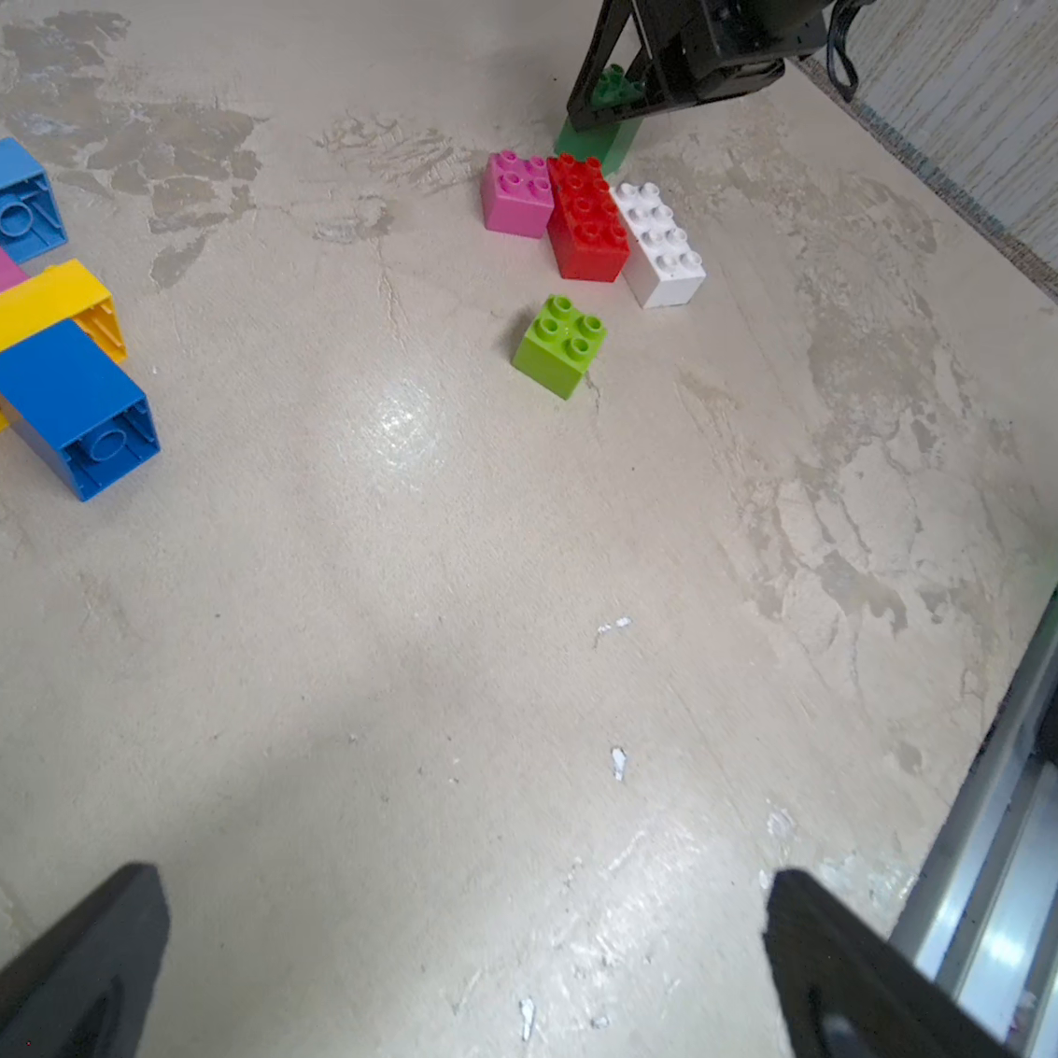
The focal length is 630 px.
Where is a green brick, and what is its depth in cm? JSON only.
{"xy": [567, 336], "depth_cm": 28.0}
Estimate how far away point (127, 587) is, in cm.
20.4
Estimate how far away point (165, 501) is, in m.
0.22
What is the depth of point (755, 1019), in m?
0.20
